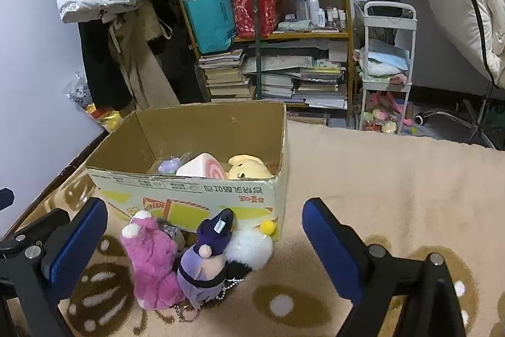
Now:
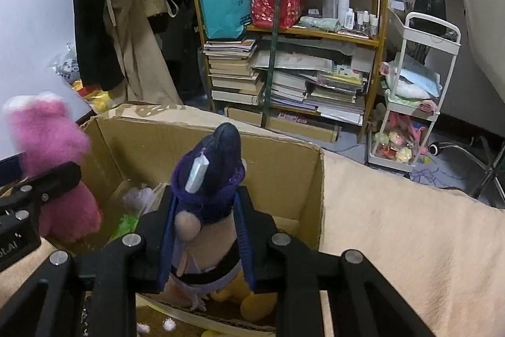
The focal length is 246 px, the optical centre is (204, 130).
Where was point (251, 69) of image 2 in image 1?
[242, 75]
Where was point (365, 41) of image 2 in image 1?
[336, 35]
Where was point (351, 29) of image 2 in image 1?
[323, 26]
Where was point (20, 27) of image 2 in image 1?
[32, 61]
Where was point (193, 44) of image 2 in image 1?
[190, 60]
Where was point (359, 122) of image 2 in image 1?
[344, 106]
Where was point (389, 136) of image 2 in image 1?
[373, 113]
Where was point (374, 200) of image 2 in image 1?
[342, 145]
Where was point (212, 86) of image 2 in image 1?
[211, 95]
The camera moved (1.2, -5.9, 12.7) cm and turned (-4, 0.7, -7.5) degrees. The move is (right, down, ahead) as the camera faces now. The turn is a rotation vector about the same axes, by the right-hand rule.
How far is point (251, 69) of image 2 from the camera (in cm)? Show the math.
In image 1: (242, 75)
Lens distortion: small
Corrected for the turn = (242, 75) rotated by (4, -0.7, 7.5) degrees = (248, 62)
Shift in y = 62 − 69 = -7 px, too small to triangulate
Depth by eye ≈ 91.9 cm
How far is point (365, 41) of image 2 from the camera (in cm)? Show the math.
In image 1: (336, 35)
Lens distortion: too large to triangulate
Depth by eye ≈ 63.7 cm
